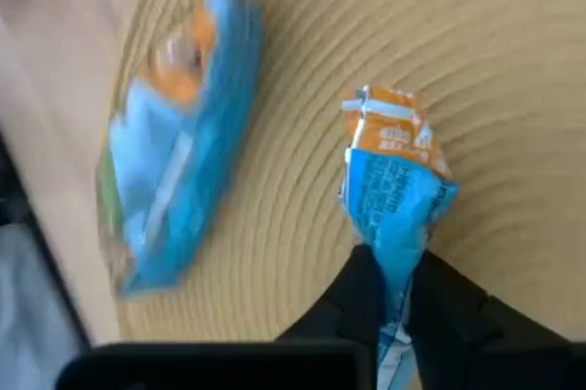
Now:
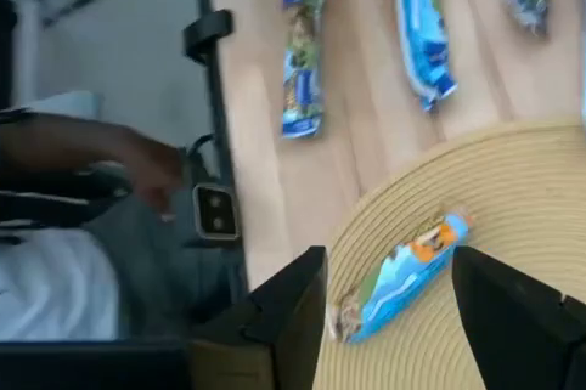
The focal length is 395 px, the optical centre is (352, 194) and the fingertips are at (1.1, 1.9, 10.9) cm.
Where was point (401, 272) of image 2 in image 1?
[149, 140]
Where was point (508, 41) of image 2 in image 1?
out of view
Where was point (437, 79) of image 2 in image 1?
out of view
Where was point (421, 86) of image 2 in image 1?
out of view
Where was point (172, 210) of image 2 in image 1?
out of view
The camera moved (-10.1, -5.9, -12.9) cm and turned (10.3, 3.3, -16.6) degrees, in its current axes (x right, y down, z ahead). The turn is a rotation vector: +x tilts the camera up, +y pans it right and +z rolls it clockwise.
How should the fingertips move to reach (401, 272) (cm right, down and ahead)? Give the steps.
Same point in image 1: (149, 140)
Lens distortion: small
Corrected for the turn = (149, 140) rotated by (-10.3, -3.3, 16.6) degrees = (139, 150)
Parallax in x = 139 - 401 = -262 px
Pixels from centre = 139 - 352 = -213 px
Depth = (focal length * move right - pixels from centre * move ahead) / parallax = (395 * (-10.1) - (-213) * (-12.9)) / (-262) = (-3989.5 - 2747.7) / (-262) = -6737.2 / (-262) = 25.7 cm
Right of the camera = (x - centre x) * depth / focal length = (401 - 352) * 25.7 / 395 = 3.2 cm
Down from the camera = (y - centre y) * depth / focal length = (272 - 194) * 25.7 / 395 = 5.1 cm
From the fingertips = (right, down, depth) - fingertips = (3.2, 5.1, 25.7) - (1.1, 1.9, 10.9) = (2.1, 3.2, 14.8) cm
Between the fingers? no
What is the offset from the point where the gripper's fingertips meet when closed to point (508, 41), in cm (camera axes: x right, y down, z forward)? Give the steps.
Same point in image 1: out of view, so can't triangulate
Depth by eye ≈ 28.7 cm
Right of the camera ≈ 11.5 cm
Down from the camera ≈ -11.2 cm
From the fingertips = (right, down, depth) - fingertips = (11.5, -11.2, 28.7) - (1.1, 1.9, 10.9) = (10.4, -13.1, 17.8) cm
Between the fingers? no
